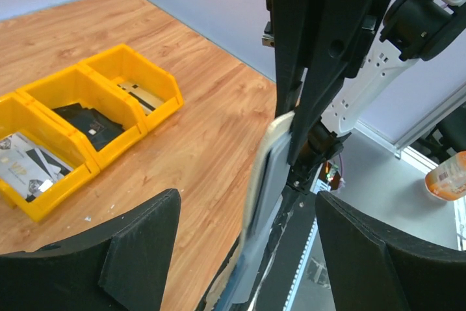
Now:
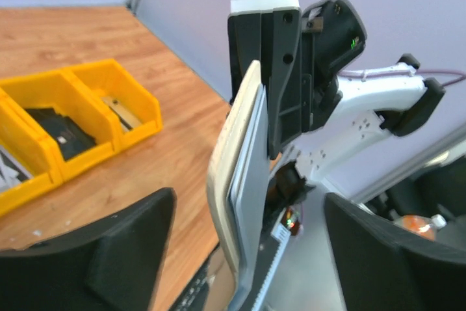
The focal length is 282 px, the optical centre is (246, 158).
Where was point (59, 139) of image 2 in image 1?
[89, 131]
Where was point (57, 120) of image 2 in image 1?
[85, 113]
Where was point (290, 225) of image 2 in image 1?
[329, 179]
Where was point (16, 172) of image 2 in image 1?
[59, 168]
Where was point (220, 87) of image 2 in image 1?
[236, 50]
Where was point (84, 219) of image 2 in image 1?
[126, 201]
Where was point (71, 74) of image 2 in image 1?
[86, 67]
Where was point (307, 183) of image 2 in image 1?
[338, 136]
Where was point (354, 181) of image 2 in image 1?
[396, 123]
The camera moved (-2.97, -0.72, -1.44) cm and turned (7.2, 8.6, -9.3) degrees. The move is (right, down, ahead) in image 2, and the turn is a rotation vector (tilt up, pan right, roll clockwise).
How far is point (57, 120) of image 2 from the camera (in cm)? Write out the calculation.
In image 1: (85, 113)
Lens distortion: small
Corrected for the turn = (85, 113) rotated by (-7.2, -8.6, 9.3) degrees = (35, 115)
Parallax in x = 35 − 57 = -22 px
Pixels from centre = 35 − 246 = -211 px
Depth = (focal length × move right − pixels from centre × move ahead) ÷ parallax = (282 × (-2.97) − (-211) × (-1.44)) ÷ (-22) = (-837.54 − 303.84) ÷ (-22) = -1141.38 ÷ (-22) = 51.9 cm
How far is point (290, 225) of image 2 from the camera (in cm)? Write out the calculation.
In image 1: (329, 179)
Lens distortion: small
Corrected for the turn = (329, 179) rotated by (-7.2, -8.6, 9.3) degrees = (279, 224)
Parallax in x = 279 − 290 = -11 px
Pixels from centre = 279 − 246 = 33 px
Depth = (focal length × move right − pixels from centre × move ahead) ÷ parallax = (282 × (-2.97) − 33 × (-1.44)) ÷ (-11) = (-837.54 − (-47.52)) ÷ (-11) = -790.02 ÷ (-11) = 71.8 cm
